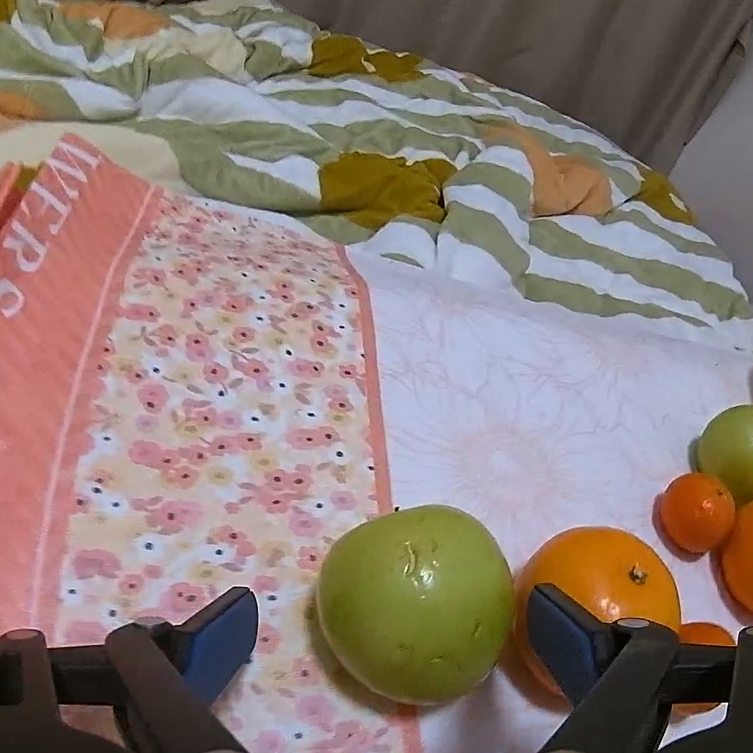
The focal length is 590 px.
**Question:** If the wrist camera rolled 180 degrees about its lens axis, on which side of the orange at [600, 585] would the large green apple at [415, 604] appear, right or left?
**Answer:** right

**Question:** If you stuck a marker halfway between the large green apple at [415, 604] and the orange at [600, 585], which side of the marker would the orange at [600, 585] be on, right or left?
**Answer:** right

